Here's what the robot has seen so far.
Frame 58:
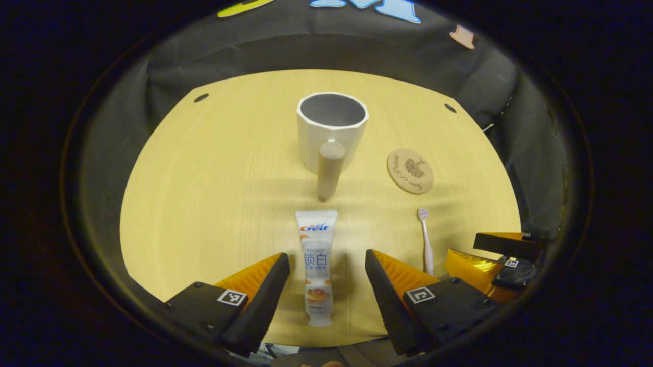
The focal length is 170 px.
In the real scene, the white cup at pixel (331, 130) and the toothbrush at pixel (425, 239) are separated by 232 mm, point to point.
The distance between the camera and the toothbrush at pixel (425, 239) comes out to 215 mm.
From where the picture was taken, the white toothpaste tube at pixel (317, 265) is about 171 mm away.
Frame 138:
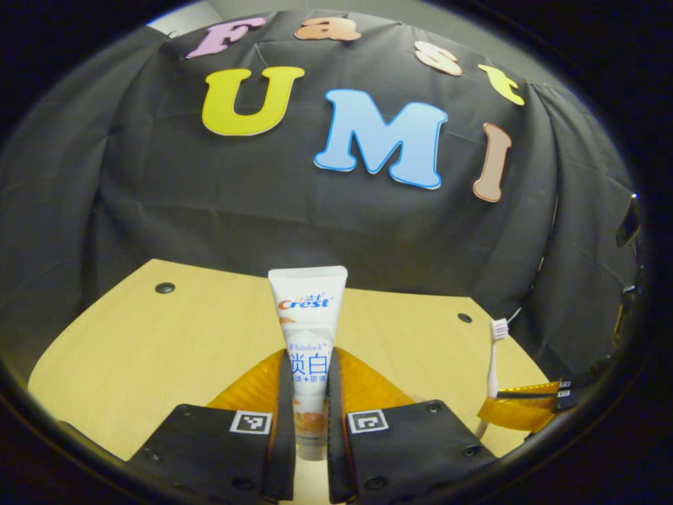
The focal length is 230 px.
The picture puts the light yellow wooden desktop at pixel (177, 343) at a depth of 306 mm.
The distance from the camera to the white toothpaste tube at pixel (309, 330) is 104 mm.
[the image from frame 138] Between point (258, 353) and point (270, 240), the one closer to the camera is point (258, 353).
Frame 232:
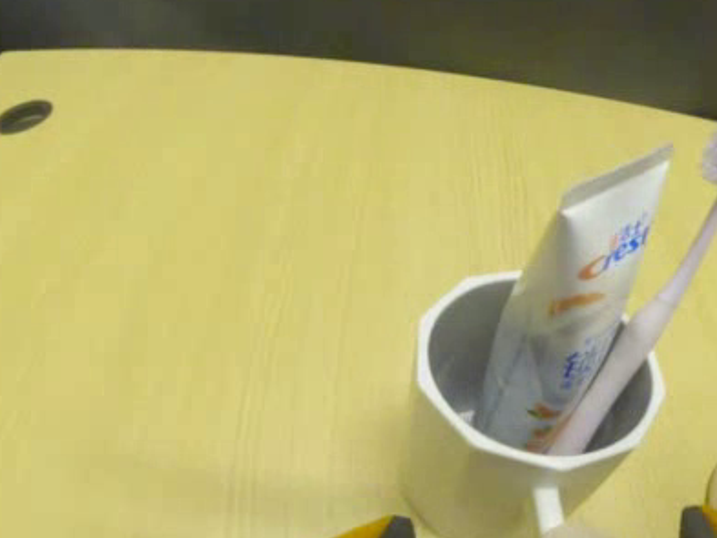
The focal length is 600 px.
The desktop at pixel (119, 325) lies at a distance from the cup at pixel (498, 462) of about 236 mm.
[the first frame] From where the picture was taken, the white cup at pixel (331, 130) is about 163 mm away.
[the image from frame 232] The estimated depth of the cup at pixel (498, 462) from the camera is 165 mm.
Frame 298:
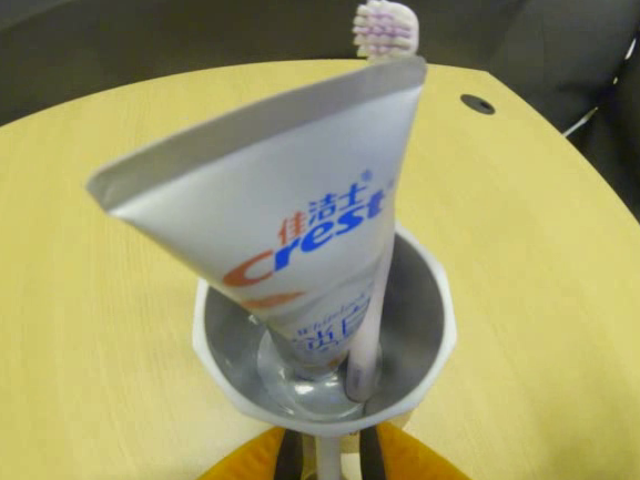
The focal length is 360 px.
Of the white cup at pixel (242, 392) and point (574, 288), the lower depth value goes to the white cup at pixel (242, 392).
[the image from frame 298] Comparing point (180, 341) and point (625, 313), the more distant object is point (625, 313).
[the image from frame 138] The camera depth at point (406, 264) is 688 mm.
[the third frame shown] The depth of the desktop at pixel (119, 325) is 315 mm.
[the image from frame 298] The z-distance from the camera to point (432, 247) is 330 mm.
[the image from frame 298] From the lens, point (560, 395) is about 250 mm away.
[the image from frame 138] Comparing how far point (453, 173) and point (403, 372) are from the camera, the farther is point (453, 173).
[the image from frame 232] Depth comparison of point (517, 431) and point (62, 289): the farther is point (62, 289).
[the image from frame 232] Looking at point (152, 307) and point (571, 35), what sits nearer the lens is point (152, 307).
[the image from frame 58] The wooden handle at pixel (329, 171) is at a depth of 164 mm.
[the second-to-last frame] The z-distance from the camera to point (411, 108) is 506 mm.
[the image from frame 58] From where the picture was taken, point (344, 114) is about 219 mm away.
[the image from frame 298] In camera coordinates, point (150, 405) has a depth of 211 mm.
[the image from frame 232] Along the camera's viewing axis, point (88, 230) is 368 mm out.
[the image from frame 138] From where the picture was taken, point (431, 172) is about 563 mm away.
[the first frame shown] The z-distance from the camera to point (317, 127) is 165 mm.
